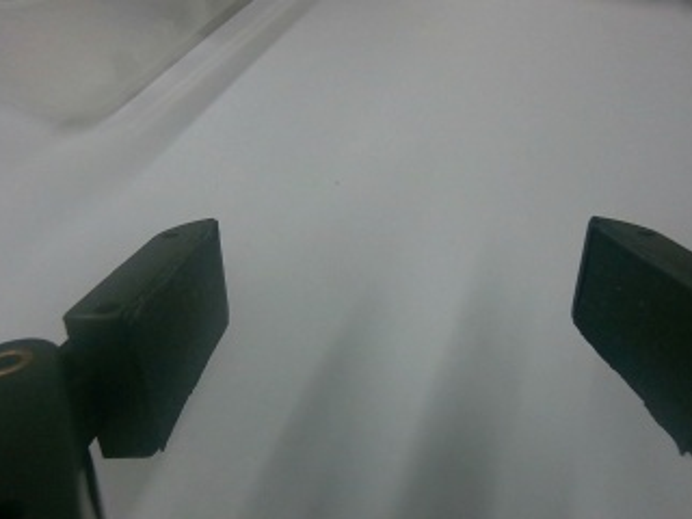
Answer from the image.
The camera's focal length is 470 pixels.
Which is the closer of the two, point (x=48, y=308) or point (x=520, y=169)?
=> Point (x=48, y=308)
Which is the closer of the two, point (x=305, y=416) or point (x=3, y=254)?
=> Point (x=305, y=416)
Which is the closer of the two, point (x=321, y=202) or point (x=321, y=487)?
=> Point (x=321, y=487)
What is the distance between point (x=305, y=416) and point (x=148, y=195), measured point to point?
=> 100 mm
